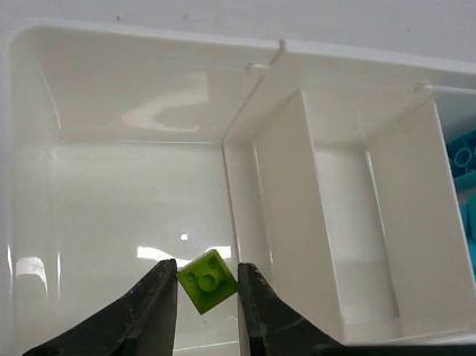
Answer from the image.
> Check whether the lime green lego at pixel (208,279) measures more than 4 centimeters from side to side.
no
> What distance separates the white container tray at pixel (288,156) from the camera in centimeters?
24.0
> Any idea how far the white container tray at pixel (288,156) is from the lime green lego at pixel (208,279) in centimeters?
11.5
